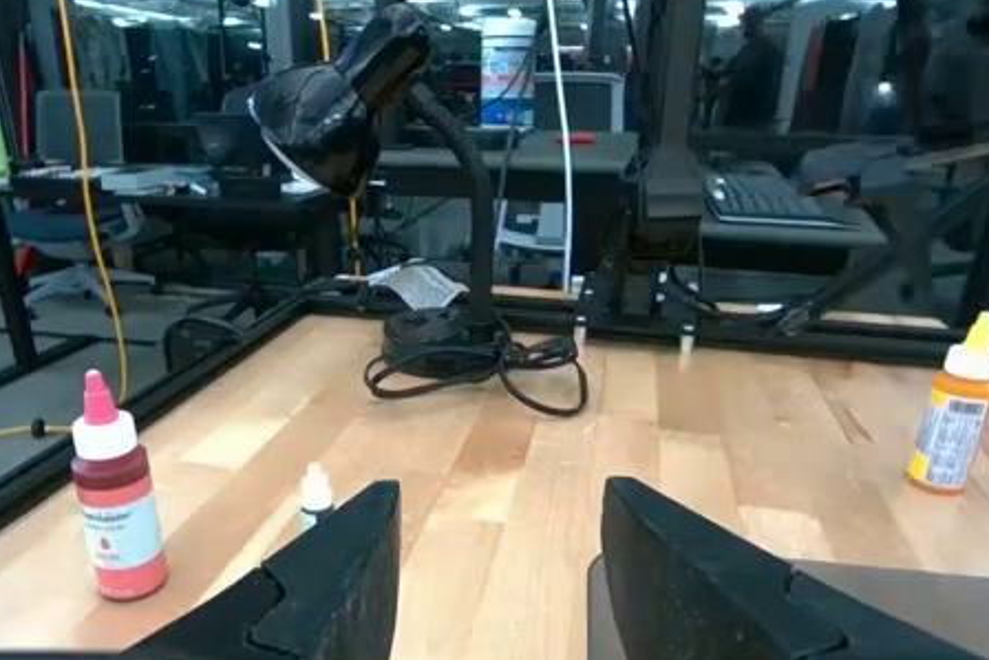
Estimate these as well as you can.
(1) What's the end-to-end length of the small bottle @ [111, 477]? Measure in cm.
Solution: Approx. 11.8 centimeters.
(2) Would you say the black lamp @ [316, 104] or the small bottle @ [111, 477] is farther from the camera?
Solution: The black lamp.
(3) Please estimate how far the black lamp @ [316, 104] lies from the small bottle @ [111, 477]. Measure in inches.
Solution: Approx. 15.6 inches.
